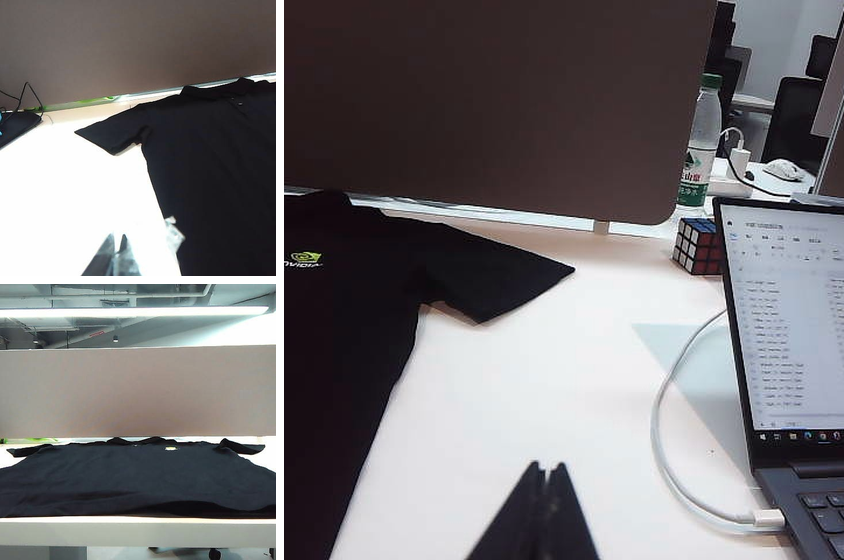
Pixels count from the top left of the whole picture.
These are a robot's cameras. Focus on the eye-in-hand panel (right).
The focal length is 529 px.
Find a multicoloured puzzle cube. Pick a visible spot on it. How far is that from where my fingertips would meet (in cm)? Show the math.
Where the fingertips would meet: pixel (551, 485), depth ≈ 9.6 cm
Multicoloured puzzle cube: pixel (697, 246), depth ≈ 67.2 cm
Ahead = object depth − fingertip depth = 67.2 − 9.6 = 57.6 cm
Right of the fingertips ≈ 13.1 cm
Down from the fingertips ≈ -7.7 cm
Straight-line distance = √(ahead² + right² + down²) = √(57.6² + 13.1² + (-7.7)²) = 59.6 cm
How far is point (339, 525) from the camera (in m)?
0.286
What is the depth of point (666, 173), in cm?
74.1
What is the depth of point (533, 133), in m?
0.699
